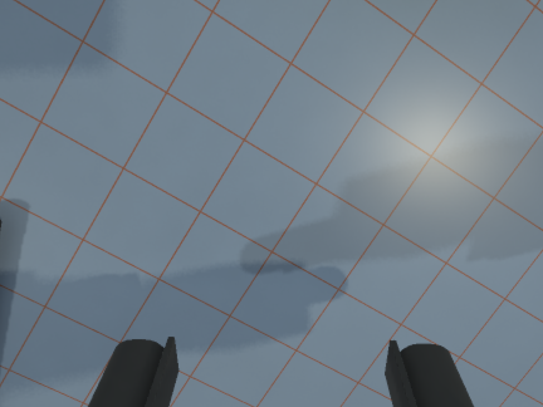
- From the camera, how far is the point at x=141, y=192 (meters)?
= 0.122
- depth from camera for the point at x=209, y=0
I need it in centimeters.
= 10.9
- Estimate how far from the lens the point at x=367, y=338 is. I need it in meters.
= 0.139
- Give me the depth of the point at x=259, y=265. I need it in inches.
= 5.1
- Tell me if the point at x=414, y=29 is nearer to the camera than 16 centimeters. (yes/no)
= yes
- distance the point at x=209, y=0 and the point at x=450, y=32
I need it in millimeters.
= 67
